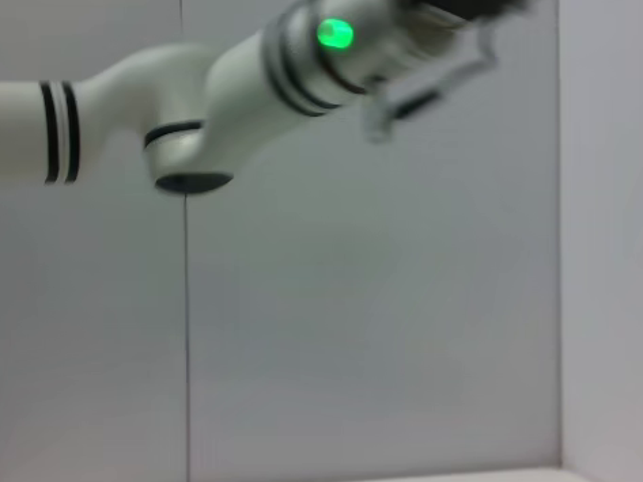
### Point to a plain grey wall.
[359, 287]

